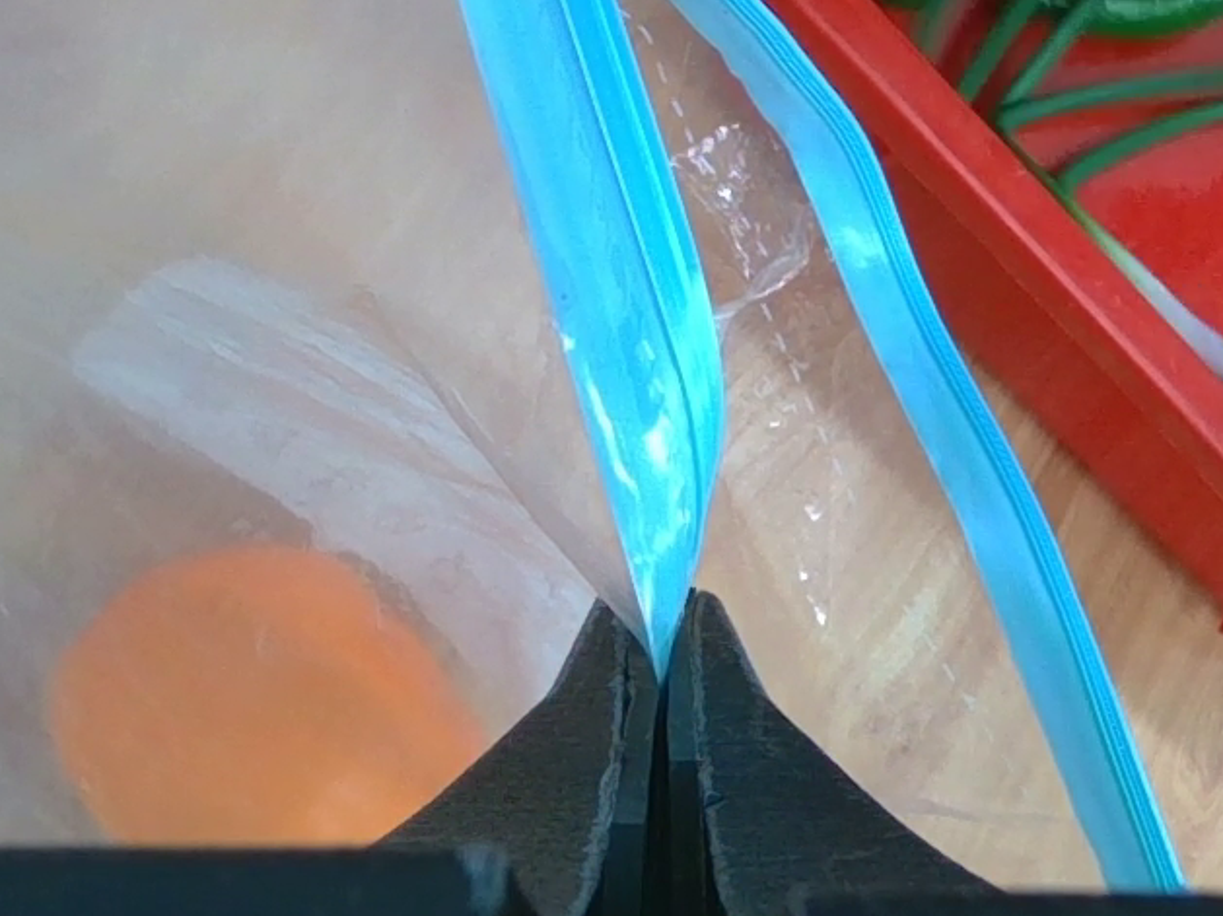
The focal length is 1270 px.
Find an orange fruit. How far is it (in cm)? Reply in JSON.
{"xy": [259, 718], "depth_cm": 28.0}
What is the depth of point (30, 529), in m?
0.266
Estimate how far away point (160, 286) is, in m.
0.277
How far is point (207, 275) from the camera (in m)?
0.281
